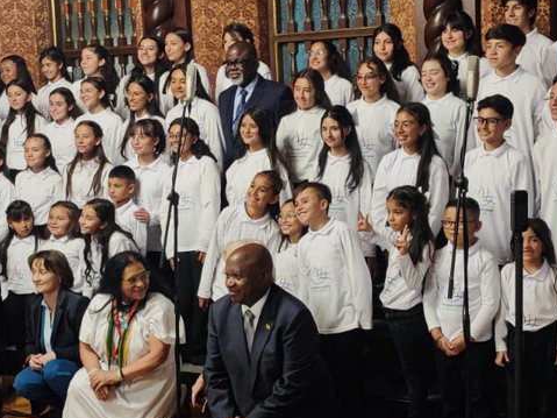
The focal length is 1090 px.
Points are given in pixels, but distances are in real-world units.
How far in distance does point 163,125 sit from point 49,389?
5.40 ft

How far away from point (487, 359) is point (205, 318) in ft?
5.45

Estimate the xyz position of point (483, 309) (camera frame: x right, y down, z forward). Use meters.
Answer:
(0.86, 0.42, 4.56)

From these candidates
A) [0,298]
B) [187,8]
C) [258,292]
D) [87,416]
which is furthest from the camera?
[187,8]

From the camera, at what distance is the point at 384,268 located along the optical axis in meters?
5.38

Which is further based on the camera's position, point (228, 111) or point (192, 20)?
point (192, 20)

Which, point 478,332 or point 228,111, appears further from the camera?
point 228,111

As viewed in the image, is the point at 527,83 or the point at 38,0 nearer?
the point at 527,83

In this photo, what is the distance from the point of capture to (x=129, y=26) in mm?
9154

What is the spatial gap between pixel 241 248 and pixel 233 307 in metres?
0.27

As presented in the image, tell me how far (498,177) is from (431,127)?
1.67 ft

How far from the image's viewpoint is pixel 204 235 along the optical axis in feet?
18.9

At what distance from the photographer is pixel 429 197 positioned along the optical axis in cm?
497

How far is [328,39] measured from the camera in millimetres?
8042

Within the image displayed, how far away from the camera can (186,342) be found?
18.9ft

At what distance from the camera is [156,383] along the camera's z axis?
16.8 ft

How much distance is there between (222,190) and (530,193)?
6.60ft

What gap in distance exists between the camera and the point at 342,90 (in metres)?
6.06

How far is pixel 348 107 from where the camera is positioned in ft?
18.7

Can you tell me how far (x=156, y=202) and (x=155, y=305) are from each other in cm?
97

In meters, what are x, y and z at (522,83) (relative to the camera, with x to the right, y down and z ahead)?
(1.17, -0.60, 5.18)

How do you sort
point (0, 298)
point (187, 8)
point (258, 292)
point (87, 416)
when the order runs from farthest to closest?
point (187, 8), point (0, 298), point (87, 416), point (258, 292)

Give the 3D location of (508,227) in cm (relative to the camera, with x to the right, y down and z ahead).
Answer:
(101, 8, 476)
